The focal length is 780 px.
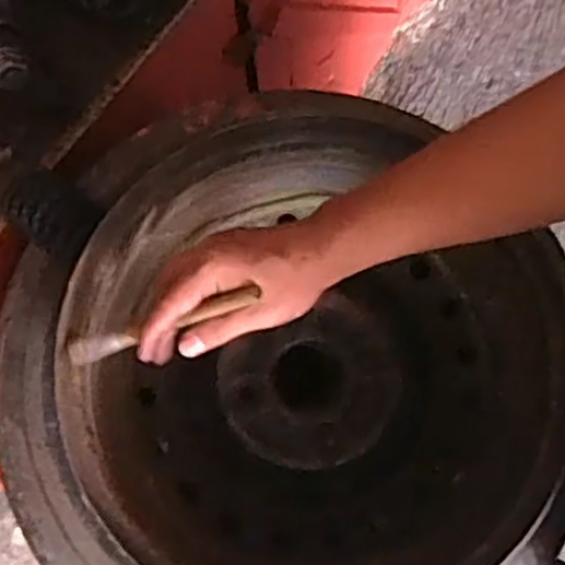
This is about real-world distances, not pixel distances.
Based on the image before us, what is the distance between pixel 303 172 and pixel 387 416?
227 mm

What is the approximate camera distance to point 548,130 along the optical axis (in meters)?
0.435

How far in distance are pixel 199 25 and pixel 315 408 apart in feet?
1.611

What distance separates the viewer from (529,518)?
0.561 meters

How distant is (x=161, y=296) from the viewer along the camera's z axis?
0.522 meters

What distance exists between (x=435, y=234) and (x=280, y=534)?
0.996ft

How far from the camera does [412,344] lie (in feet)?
2.303

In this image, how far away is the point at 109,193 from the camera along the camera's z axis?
2.452 ft

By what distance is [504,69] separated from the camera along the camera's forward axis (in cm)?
153.4

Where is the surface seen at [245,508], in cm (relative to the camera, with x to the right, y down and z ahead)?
(-3.1, 19.2, 65.5)

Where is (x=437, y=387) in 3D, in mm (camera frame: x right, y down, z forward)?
(139, 95, 695)

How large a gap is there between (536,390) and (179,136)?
1.295 feet

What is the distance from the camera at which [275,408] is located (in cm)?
68.2

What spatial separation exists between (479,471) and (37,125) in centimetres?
53.7

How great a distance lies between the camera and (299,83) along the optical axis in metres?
1.171

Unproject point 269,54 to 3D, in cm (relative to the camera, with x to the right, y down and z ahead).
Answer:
(-1.7, -30.4, 105.0)

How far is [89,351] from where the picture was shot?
0.559m
